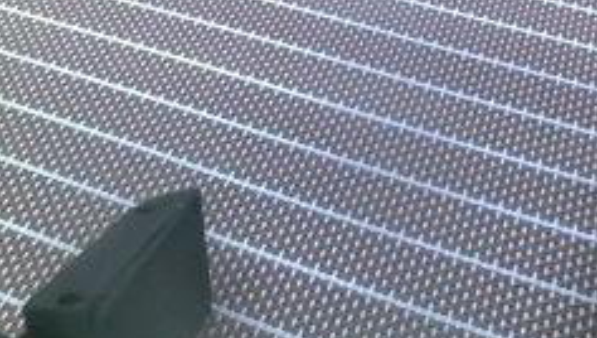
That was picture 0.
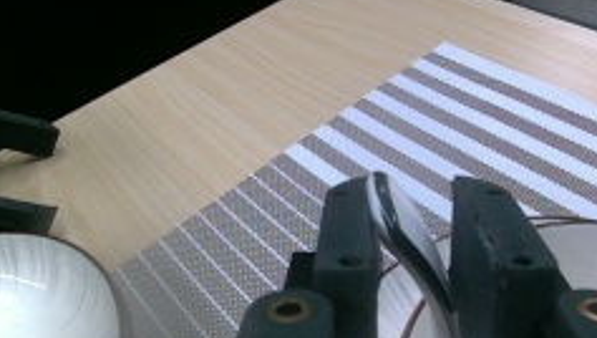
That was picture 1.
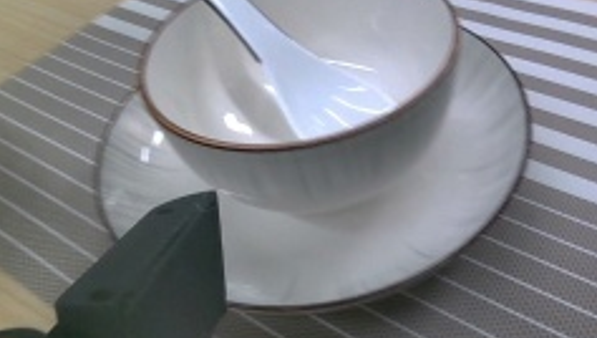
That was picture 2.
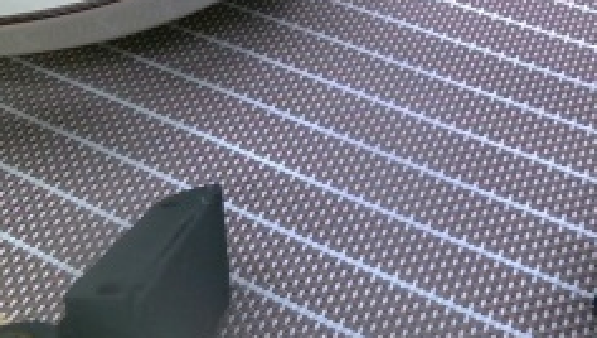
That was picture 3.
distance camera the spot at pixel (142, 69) 141 millimeters
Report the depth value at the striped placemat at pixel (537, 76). 127 millimeters
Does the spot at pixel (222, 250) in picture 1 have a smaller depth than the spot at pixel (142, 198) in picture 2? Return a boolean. false
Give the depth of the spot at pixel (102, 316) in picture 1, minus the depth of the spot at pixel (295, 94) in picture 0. 113 millimeters
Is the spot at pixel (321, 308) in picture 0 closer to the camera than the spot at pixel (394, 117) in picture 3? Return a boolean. true
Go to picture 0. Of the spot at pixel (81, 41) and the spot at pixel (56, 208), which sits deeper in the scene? the spot at pixel (81, 41)
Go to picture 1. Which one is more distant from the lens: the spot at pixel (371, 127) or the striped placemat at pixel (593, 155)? the spot at pixel (371, 127)
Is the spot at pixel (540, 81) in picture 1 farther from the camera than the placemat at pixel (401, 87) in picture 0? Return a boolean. true
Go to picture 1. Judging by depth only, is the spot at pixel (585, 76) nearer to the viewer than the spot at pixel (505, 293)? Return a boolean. false
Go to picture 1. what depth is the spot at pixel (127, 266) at 301 millimeters
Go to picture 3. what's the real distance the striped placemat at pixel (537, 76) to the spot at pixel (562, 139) 19 millimeters
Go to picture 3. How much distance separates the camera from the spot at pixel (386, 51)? 136 millimeters
